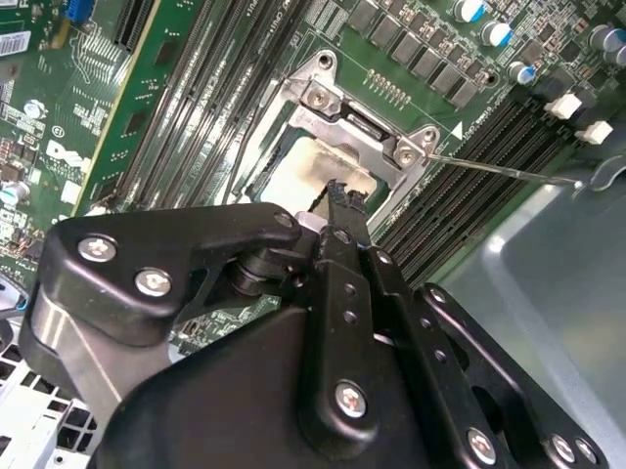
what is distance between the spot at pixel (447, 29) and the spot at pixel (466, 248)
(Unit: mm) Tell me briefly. It comes to 108 millimeters.
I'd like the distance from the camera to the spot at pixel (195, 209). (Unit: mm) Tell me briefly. Estimated at 96 millimeters.
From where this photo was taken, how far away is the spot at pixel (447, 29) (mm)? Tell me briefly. Roughly 148 millimeters.
